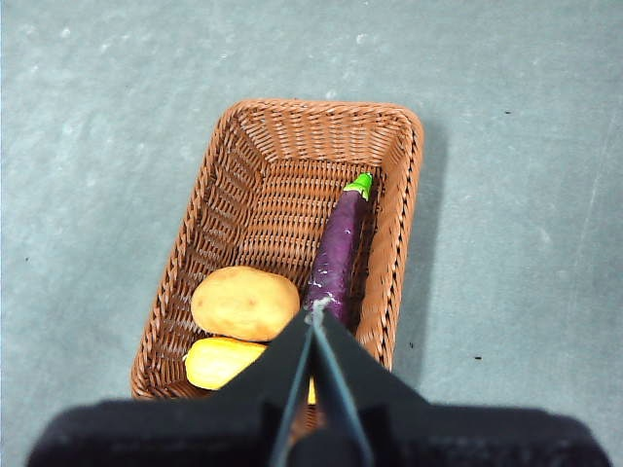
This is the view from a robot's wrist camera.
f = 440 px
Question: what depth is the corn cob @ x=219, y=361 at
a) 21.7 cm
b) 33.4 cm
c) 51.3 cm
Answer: b

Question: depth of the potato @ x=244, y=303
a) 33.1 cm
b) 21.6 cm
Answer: a

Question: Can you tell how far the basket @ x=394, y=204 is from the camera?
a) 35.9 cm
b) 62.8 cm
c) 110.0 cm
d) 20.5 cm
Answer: a

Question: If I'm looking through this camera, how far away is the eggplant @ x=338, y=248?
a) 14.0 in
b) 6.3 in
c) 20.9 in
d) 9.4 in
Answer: a

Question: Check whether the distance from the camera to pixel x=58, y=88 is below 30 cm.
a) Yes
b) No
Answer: b

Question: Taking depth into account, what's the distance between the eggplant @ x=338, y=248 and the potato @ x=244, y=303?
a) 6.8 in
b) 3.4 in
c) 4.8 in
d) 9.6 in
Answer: b

